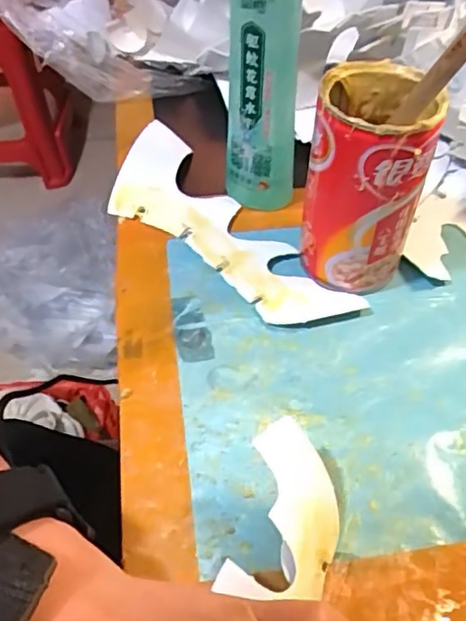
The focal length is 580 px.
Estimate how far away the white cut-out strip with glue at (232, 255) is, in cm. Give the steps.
Opposite edges: (146, 126), (359, 311)
Actual size: about 18.9 cm
Size in the image = sqrt((359 - 146)^2 + (311 - 126)^2) = 282 px
Depth = focal length * actual size / size in the image = 580 * 18.9 / 282 = 38.9 cm
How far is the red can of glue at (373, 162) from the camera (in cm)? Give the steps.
Opposite edges: (388, 60), (332, 289)
Actual size: about 13.5 cm
Size in the image = sqrt((388 - 332)^2 + (289 - 60)^2) = 236 px
Depth = focal length * actual size / size in the image = 580 * 13.5 / 236 = 33.2 cm
